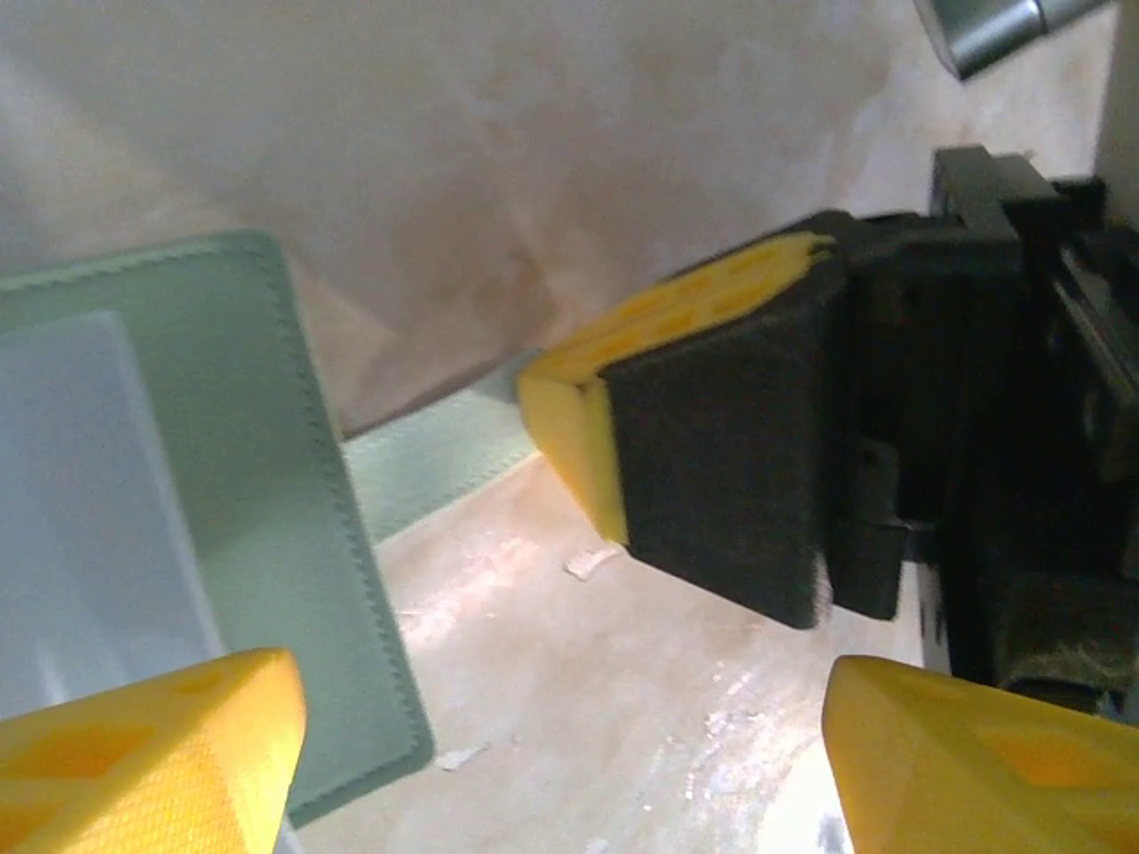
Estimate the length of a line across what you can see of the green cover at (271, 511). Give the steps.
Actual span ≈ 11.1 cm
Edges: (119, 257), (422, 764)
Span in the image = √((422 - 119)² + (764 - 257)²) = 591 px
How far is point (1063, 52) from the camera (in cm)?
25.8
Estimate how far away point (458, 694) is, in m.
0.155
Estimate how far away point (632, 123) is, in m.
0.161
